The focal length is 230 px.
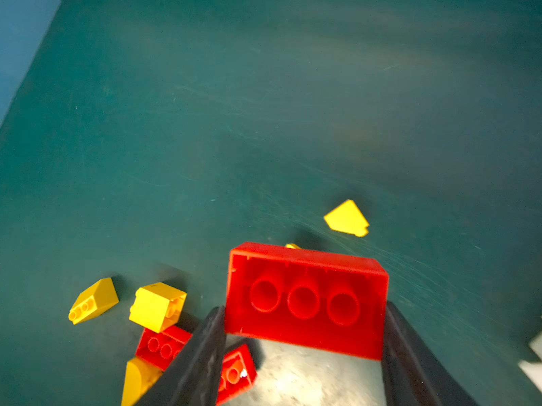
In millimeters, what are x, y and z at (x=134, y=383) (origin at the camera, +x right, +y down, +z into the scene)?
(-135, 169, 256)

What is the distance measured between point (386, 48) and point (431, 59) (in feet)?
0.18

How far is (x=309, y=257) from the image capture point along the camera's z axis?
96mm

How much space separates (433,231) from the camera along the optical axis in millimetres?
233

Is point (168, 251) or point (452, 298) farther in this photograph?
point (168, 251)

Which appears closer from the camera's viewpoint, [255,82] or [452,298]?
[452,298]

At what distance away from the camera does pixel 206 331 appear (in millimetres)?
82

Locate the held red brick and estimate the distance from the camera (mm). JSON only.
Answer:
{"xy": [305, 281], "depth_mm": 90}

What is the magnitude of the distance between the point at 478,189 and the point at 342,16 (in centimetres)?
26.8

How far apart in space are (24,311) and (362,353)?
1.451 ft

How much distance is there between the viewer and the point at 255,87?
0.31 metres

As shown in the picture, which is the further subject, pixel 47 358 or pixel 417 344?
pixel 47 358

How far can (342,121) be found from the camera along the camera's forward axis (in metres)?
0.27

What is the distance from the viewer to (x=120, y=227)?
12.79 inches

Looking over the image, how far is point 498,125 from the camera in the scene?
0.751 ft

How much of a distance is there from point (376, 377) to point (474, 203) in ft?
0.65

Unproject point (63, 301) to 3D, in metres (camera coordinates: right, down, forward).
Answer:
(-0.264, 0.118, 0.329)

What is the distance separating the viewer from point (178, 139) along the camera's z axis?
12.72 inches
